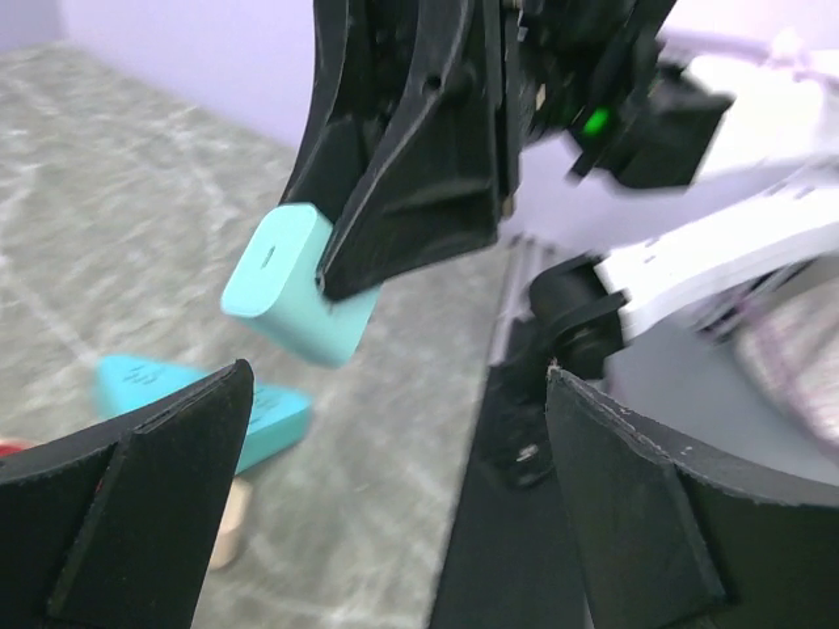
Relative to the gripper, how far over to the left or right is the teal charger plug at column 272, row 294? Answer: left 0.039 m
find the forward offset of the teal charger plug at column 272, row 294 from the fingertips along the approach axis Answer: 0.023 m
